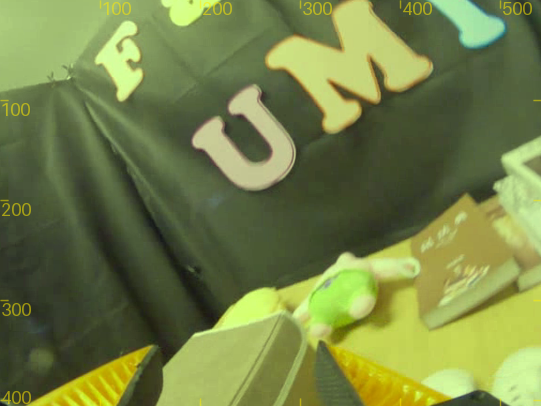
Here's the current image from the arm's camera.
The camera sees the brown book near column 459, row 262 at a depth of 412 mm.
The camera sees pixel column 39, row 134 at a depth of 953 mm.
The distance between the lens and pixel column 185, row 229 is 1102 mm.
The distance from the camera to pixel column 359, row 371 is 107 mm.
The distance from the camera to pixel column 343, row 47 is 718 mm.
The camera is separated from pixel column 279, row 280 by 1051 mm.
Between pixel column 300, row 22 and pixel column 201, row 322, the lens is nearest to pixel column 300, row 22.
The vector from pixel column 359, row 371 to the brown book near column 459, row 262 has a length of 402 mm.
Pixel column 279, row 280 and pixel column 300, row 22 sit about 964 mm from each other.
